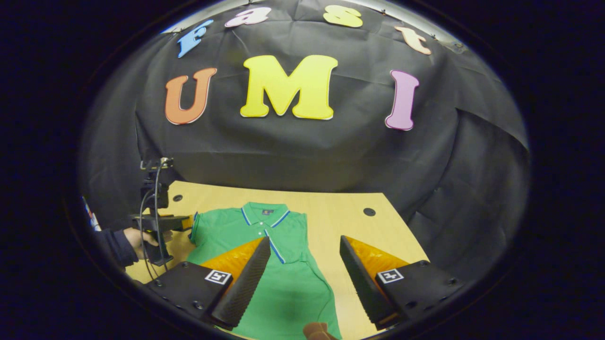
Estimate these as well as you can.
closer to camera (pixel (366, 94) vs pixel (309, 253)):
pixel (309, 253)
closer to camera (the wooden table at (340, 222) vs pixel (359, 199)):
the wooden table at (340, 222)
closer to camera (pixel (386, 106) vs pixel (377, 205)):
pixel (386, 106)
